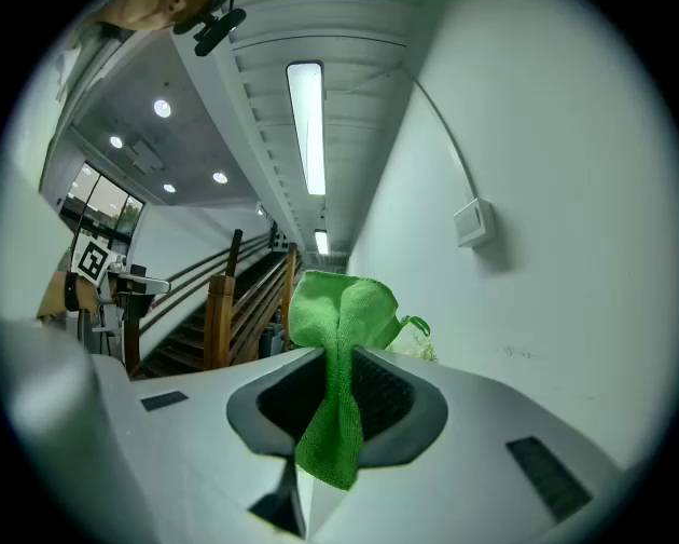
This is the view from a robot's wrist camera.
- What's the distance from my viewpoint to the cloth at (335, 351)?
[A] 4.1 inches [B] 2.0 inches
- [A] 4.1 inches
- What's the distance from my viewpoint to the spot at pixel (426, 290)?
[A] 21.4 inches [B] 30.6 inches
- [A] 21.4 inches
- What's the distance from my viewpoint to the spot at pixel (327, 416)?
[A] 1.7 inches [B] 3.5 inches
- [B] 3.5 inches
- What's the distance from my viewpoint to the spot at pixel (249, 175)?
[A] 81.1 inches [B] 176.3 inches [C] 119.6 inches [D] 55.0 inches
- [D] 55.0 inches
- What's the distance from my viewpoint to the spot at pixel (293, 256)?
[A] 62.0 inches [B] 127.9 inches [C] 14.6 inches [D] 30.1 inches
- [B] 127.9 inches
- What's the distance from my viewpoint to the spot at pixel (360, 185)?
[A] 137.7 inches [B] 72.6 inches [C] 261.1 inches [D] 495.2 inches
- [B] 72.6 inches
